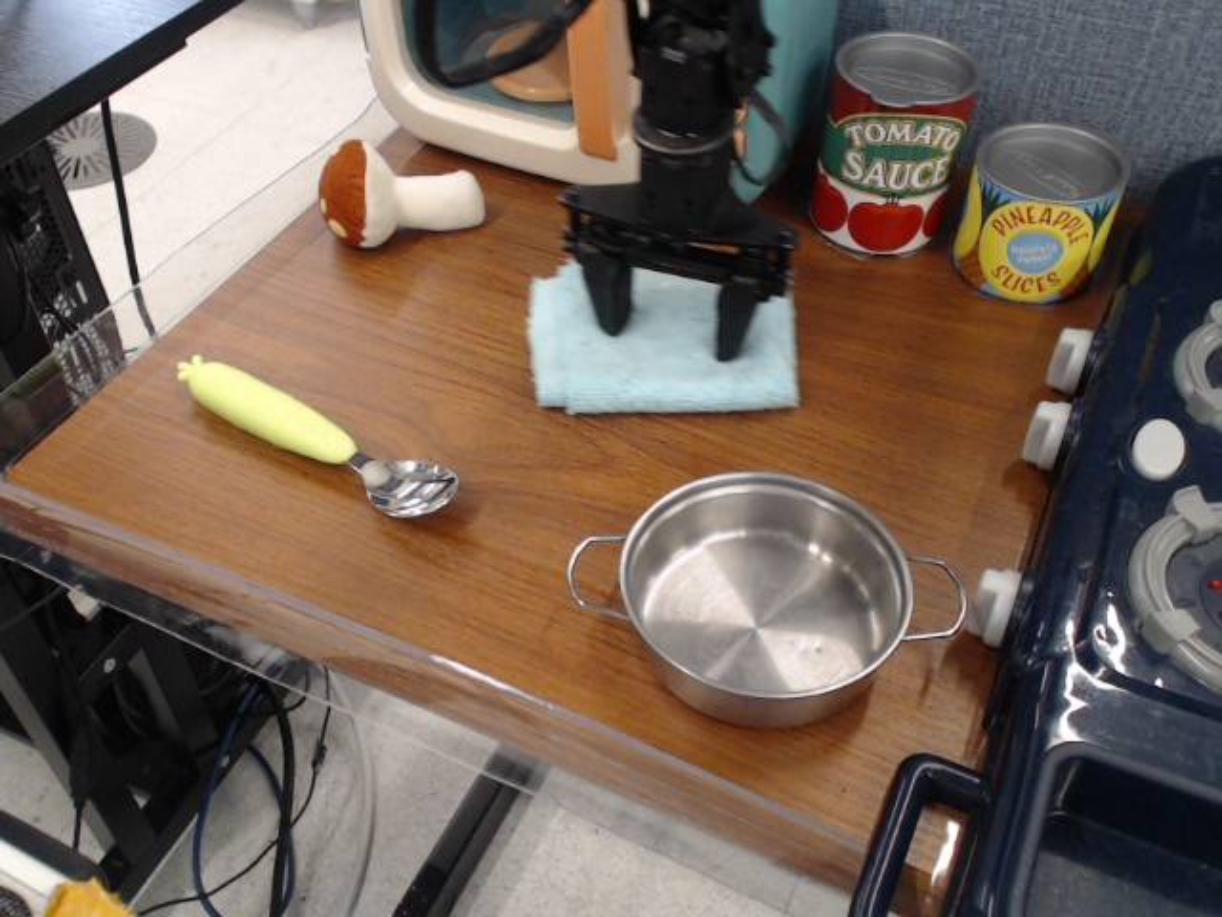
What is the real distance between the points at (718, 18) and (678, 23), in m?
0.016
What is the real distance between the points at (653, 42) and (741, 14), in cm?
3.5
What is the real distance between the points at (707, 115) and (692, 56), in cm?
2.4
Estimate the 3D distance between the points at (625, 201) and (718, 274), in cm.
5.1
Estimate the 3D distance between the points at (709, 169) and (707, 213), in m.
0.023
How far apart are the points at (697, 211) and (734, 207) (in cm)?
2.8
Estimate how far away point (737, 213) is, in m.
0.490
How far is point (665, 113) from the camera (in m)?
0.445
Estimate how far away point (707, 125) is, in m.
0.443
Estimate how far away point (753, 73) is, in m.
0.446
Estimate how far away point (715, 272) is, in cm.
49.8
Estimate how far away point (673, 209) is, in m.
0.475
